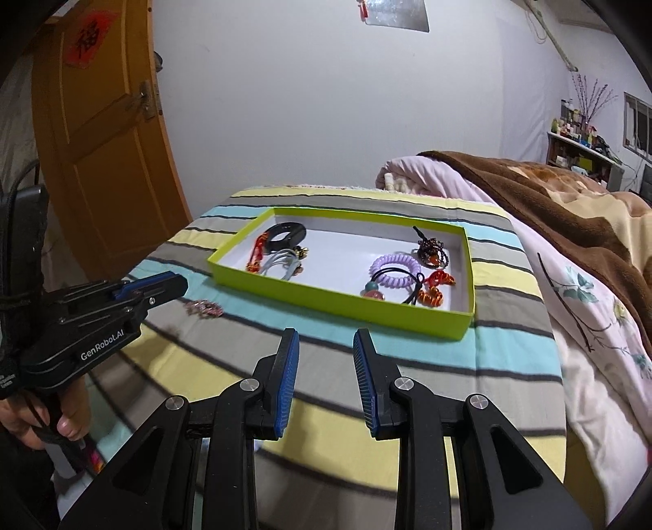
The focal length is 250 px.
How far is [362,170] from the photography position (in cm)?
133.1

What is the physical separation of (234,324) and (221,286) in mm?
68

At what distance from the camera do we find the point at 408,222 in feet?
0.99

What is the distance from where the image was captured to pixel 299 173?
51.14 inches

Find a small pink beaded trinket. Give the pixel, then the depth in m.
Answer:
(204, 308), 0.249 m

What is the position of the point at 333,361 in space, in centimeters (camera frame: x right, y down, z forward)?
(0.7, 7.0, 19.4)

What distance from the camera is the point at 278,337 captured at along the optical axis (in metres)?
0.22

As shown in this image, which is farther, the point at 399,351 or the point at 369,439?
the point at 399,351

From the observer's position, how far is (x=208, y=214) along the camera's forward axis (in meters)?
0.47

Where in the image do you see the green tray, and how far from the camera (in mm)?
[338, 300], 213 mm

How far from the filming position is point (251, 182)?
1286mm

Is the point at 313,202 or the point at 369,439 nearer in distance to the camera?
the point at 369,439

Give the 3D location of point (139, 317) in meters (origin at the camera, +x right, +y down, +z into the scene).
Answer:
(-0.114, 0.027, 0.123)

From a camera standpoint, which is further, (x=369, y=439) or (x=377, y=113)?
(x=377, y=113)

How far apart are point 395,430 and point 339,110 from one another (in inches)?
54.40

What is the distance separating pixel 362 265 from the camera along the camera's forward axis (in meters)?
0.28

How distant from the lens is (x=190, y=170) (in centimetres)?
117.7

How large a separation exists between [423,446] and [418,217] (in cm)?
36.5

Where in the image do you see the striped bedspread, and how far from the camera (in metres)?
(425, 350), 0.189 metres

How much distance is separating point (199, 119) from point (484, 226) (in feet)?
4.45
